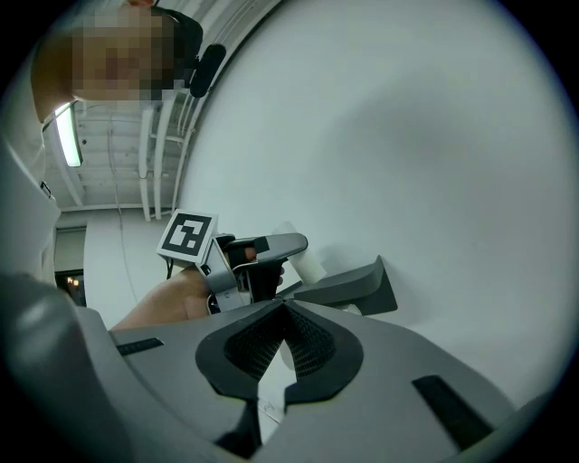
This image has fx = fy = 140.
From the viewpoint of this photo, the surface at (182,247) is 133 millimetres away.
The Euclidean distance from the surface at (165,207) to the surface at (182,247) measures 2371 millimetres.
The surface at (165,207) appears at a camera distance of 1667 millimetres.
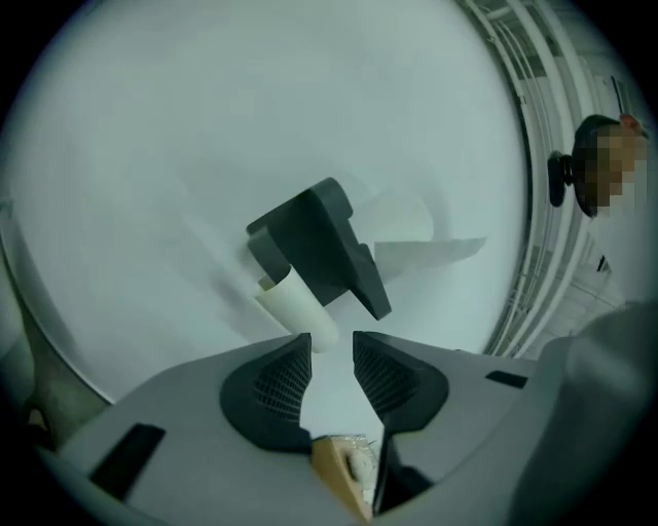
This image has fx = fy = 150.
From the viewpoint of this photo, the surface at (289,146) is 163 millimetres away.
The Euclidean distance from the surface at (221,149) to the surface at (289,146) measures 82 millimetres.
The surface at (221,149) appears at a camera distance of 137 millimetres.
